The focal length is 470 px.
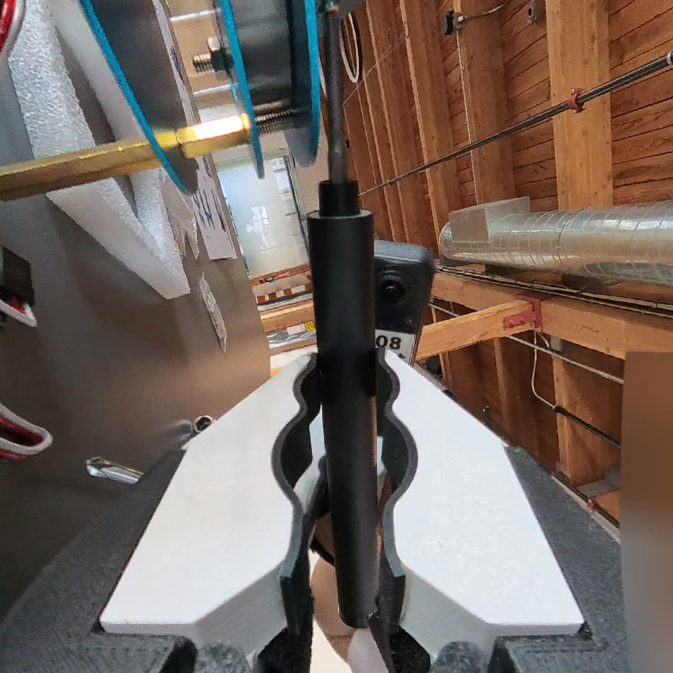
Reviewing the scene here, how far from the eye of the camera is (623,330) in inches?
94.16

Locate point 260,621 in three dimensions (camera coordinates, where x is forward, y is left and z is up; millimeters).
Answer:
(65, 11, -43)

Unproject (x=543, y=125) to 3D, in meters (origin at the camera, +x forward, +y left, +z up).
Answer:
(3.680, -1.548, 1.498)

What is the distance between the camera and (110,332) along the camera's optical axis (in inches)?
6.81

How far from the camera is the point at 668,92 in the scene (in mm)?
2576

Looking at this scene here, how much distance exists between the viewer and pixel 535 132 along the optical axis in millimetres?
3771

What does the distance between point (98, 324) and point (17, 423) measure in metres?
0.08

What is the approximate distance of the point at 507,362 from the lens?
445.9 centimetres

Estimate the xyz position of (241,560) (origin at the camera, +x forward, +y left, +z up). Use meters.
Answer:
(0.069, 0.014, -0.035)

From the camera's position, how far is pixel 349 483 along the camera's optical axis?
136 millimetres

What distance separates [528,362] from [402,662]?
4618mm

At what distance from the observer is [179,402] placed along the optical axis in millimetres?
231

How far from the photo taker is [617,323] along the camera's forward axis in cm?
241.4

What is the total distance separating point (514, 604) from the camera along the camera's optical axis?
6.0 centimetres
